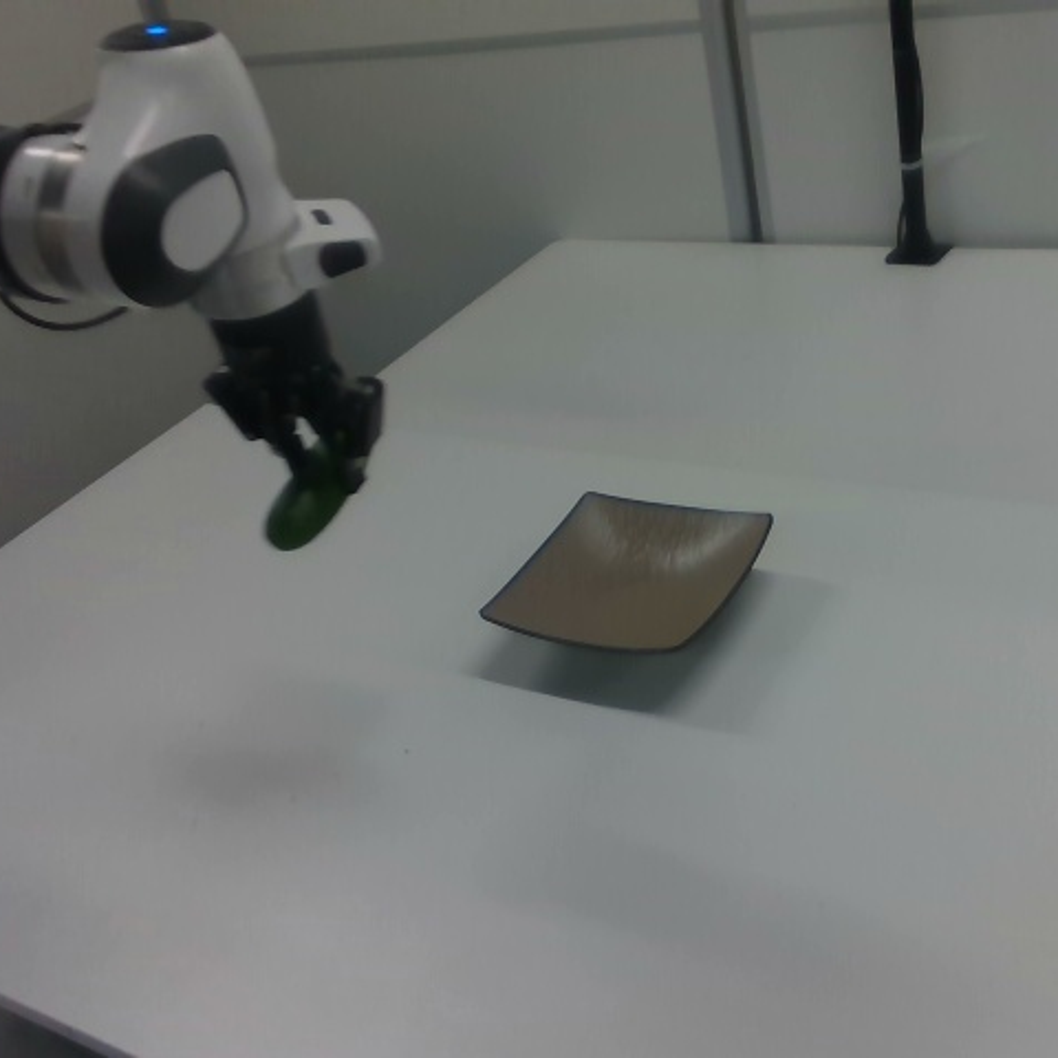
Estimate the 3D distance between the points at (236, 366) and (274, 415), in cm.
6.3
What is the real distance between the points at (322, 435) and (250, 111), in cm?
24.3
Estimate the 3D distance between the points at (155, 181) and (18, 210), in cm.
8.1
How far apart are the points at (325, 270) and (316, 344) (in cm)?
5.9
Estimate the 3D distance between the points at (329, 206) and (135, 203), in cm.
19.5
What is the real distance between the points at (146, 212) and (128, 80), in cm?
8.6
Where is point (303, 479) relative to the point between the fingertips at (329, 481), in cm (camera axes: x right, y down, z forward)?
-2.1, -0.2, 0.2
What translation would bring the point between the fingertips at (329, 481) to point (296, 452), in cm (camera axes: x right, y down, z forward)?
-2.3, -2.2, -1.1
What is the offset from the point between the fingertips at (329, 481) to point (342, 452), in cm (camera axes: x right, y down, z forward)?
2.1, -1.9, -4.9
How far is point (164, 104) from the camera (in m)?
0.771
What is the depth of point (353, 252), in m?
0.898
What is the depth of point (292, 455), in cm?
102.3
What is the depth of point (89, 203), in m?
0.739
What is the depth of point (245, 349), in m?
0.909
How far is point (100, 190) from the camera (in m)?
0.739
